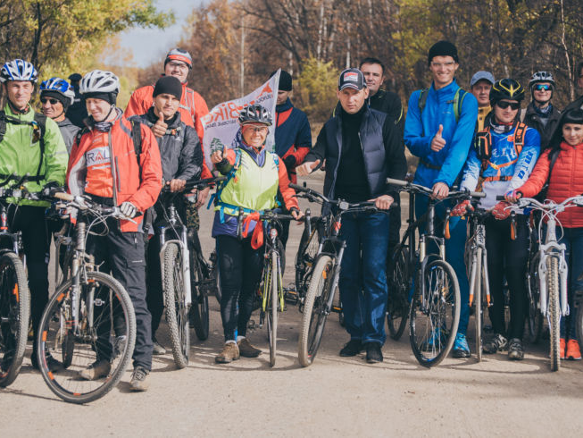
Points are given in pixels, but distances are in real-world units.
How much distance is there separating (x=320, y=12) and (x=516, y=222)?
39457 mm

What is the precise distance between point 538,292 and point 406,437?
245cm

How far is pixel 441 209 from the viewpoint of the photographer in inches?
268

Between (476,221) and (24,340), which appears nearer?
(24,340)

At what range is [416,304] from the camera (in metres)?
6.39

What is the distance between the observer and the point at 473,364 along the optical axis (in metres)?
6.23

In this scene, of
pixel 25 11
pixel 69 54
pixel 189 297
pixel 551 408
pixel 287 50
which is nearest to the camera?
pixel 551 408

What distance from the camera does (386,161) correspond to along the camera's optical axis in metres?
6.58

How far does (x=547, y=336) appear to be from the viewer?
22.9ft

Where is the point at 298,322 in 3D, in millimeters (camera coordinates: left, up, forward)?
(-74, -1061, 7918)

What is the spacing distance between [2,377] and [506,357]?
399 centimetres

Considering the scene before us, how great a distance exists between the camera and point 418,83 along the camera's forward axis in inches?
1044

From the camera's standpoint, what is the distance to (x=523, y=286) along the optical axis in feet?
21.4

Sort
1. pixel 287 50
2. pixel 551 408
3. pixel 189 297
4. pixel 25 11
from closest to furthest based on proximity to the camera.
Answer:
pixel 551 408, pixel 189 297, pixel 25 11, pixel 287 50

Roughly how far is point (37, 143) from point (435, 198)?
328 centimetres

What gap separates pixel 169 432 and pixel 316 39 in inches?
1615

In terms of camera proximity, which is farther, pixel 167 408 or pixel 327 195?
pixel 327 195

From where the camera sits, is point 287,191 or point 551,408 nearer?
point 551,408

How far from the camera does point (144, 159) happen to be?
18.8 ft

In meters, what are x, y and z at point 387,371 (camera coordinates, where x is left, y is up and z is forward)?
(-0.76, -1.20, 6.06)

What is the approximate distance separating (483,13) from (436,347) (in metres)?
15.1

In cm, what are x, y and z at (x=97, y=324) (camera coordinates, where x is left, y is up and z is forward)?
(139, -76, 554)

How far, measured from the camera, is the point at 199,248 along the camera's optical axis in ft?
22.3
